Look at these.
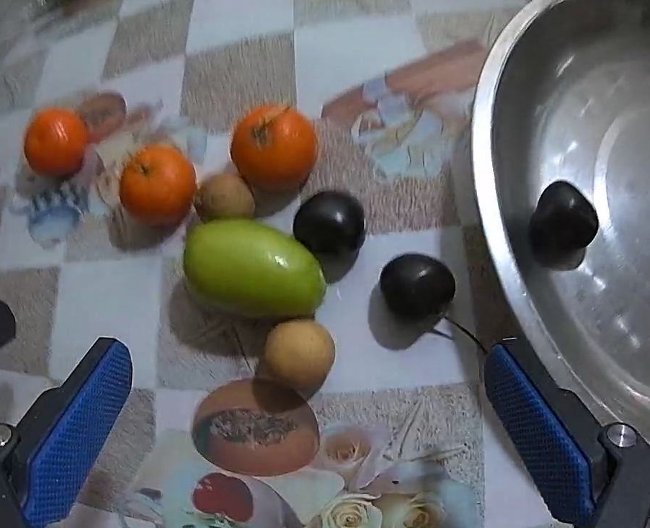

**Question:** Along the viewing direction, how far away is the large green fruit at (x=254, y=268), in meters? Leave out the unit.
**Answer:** 0.153

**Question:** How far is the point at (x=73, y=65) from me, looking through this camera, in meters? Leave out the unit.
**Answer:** 0.256

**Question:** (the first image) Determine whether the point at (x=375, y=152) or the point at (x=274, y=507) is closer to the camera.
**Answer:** point at (x=274, y=507)

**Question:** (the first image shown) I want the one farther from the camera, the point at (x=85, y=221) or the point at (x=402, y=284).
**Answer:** point at (x=85, y=221)

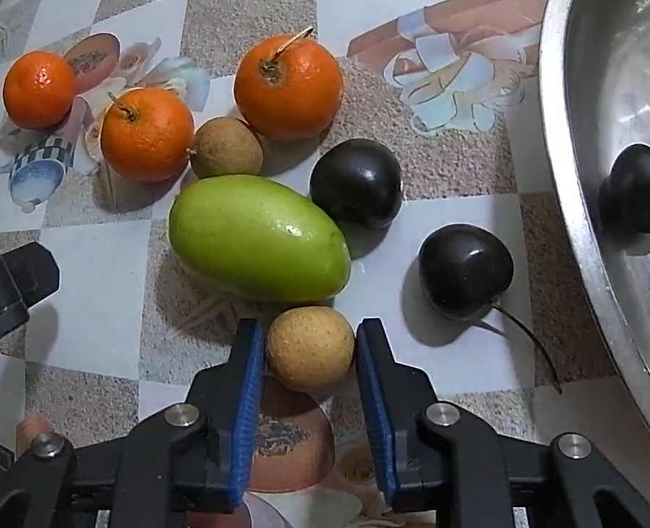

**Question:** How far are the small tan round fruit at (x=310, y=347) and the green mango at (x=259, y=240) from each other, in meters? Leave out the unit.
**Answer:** 0.032

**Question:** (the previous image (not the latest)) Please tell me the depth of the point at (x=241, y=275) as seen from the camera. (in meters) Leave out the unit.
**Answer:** 0.153

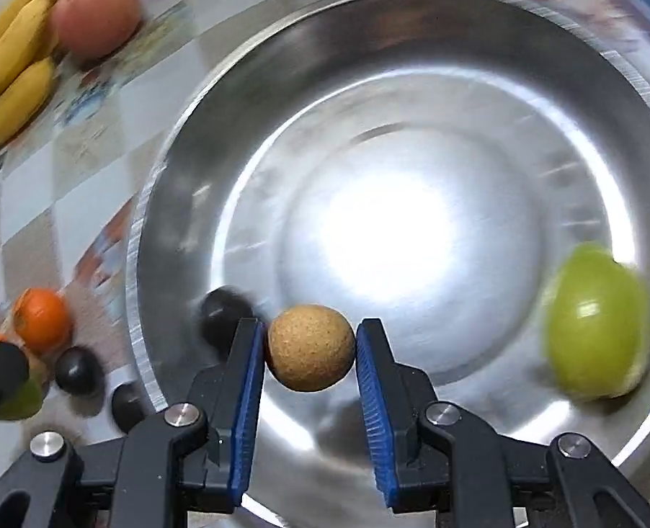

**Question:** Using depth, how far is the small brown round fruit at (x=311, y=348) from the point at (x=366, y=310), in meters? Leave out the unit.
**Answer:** 0.064

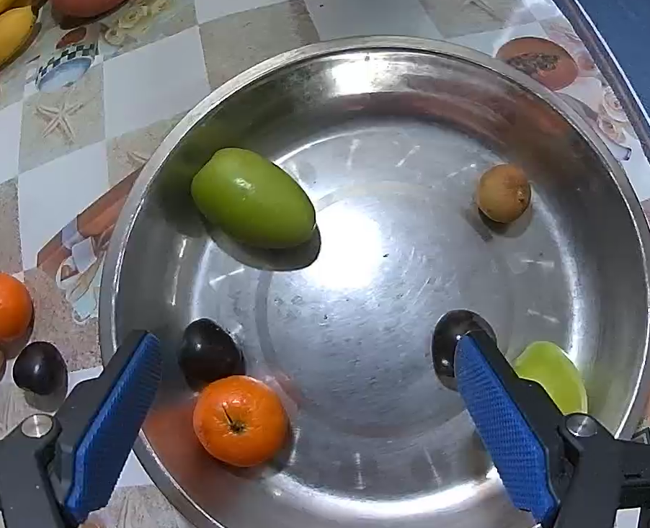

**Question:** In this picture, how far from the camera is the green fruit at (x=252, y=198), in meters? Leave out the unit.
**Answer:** 0.175

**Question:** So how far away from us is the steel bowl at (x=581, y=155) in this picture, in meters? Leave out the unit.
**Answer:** 0.170

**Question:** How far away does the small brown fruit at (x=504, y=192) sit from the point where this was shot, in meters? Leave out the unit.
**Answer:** 0.176

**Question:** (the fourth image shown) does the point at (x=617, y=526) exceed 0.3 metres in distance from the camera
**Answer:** no

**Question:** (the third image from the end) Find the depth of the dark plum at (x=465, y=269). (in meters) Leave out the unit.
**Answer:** 0.115

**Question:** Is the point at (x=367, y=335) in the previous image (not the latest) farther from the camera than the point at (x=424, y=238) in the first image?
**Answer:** no

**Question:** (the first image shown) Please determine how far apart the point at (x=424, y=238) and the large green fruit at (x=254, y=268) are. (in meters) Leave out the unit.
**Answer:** 0.070

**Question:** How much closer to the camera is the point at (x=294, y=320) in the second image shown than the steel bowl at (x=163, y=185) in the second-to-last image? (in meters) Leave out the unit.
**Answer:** 0.070

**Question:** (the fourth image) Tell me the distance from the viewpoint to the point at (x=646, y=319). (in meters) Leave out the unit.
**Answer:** 0.148

